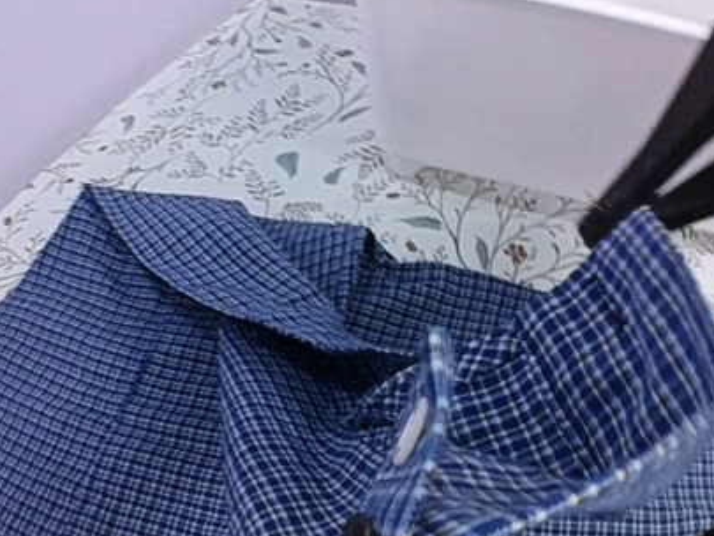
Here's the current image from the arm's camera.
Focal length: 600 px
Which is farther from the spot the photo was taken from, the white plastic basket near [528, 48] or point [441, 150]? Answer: point [441, 150]
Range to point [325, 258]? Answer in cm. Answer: 35.0 cm
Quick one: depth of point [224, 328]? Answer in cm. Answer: 32.1 cm
